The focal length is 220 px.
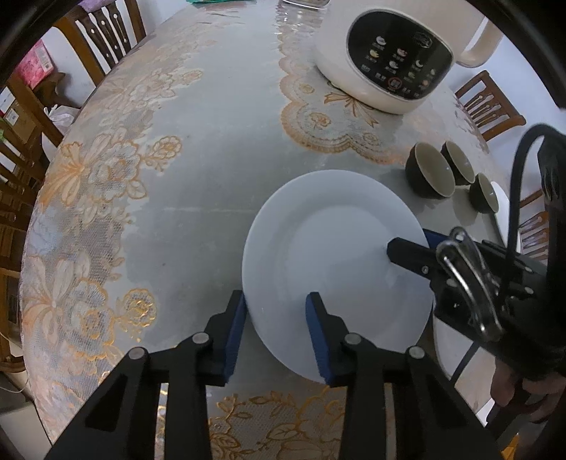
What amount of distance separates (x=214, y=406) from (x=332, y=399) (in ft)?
0.262

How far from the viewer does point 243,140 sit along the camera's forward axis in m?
0.162

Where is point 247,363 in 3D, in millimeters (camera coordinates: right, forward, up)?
(-16, 119, -75)

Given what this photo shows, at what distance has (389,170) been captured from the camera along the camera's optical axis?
0.594 ft

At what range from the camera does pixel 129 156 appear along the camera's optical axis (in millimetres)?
143

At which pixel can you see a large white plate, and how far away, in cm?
[336,248], 14.0 cm

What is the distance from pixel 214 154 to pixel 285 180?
0.059 m

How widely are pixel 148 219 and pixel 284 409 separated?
0.523ft

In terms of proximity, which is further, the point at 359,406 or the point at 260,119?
the point at 260,119

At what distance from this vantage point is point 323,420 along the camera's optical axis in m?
0.112

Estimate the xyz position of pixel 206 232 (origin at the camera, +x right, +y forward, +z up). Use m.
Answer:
(-0.044, 0.137, 0.006)

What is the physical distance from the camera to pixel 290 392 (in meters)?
0.116

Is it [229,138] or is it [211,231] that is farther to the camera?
[229,138]

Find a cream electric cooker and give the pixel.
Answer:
(386,67)

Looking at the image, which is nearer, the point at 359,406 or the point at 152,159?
the point at 359,406

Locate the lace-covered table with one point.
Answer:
(177, 198)

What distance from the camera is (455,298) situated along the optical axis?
0.226 feet

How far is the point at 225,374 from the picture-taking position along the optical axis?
0.216ft

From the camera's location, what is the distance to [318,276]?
0.133 m

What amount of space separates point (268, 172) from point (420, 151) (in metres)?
0.150
